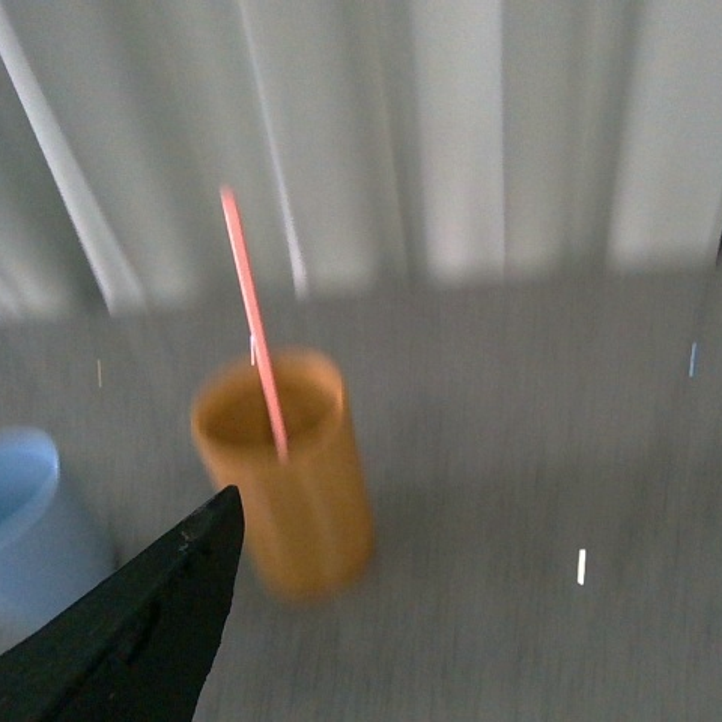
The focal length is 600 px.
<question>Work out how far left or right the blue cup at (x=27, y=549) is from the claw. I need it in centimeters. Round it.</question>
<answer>Should be 21 centimeters to the left.</answer>
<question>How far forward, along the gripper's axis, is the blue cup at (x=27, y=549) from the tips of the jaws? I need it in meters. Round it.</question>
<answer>I'd say 0.14 meters.</answer>
